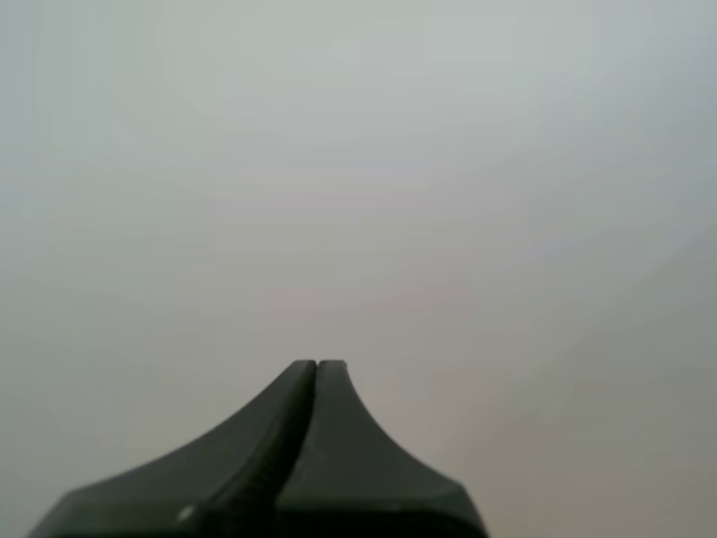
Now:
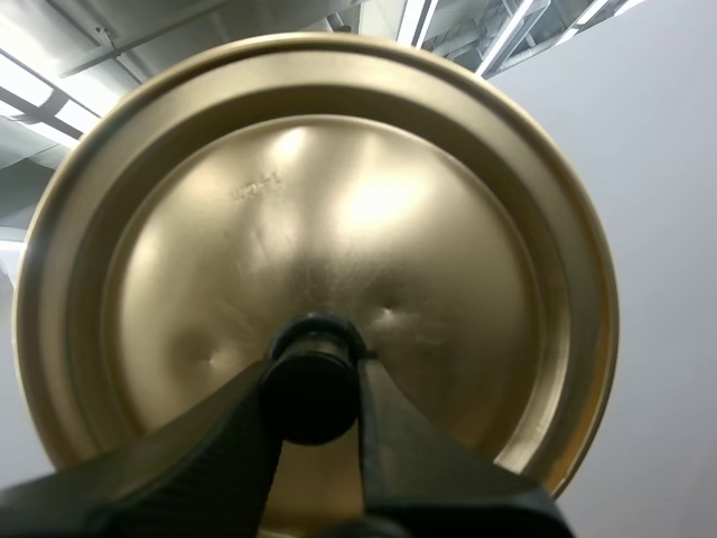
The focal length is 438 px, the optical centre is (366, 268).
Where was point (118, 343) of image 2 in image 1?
out of view
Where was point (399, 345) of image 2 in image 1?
out of view
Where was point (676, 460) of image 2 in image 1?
[604, 274]
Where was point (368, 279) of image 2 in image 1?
out of view
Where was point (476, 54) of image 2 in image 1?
out of view
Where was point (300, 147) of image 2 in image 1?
out of view
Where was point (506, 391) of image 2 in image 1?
out of view
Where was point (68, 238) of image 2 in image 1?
out of view
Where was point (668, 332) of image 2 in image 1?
[659, 144]
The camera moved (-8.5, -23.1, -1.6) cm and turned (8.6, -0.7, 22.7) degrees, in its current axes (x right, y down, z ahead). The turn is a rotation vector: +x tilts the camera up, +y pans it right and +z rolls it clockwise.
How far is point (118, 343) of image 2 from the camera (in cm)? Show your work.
Match in image 1: out of view, so can't triangulate
Depth: about 15.1 cm
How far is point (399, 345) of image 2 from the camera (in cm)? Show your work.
Match in image 1: out of view, so can't triangulate
Depth: about 15.4 cm
